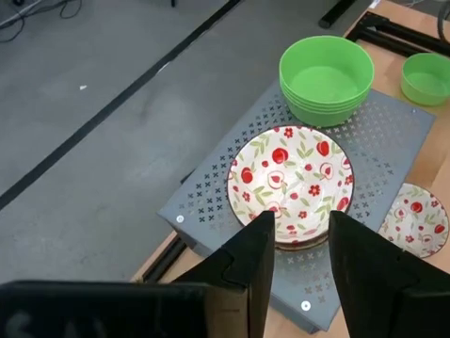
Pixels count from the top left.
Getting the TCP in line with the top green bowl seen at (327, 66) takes 0.07 meters right and 0.05 meters up.
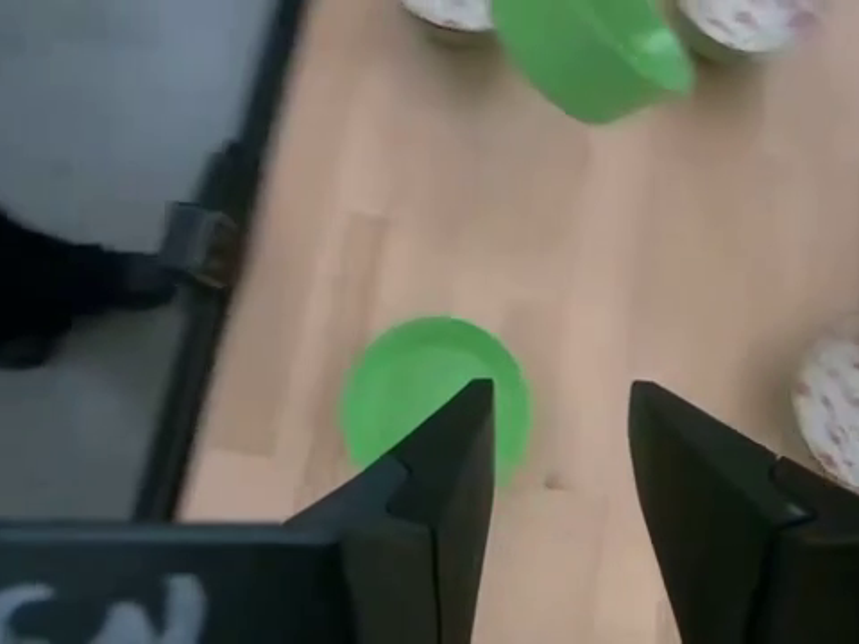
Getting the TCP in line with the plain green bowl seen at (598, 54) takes 0.03 meters right and 0.08 meters up.
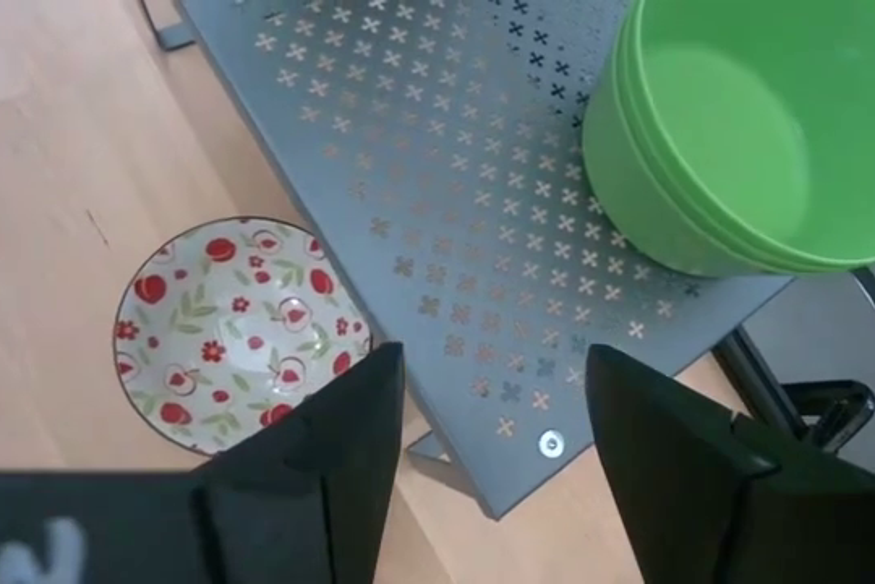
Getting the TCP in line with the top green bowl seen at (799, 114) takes 0.14 meters right and 0.05 meters up.
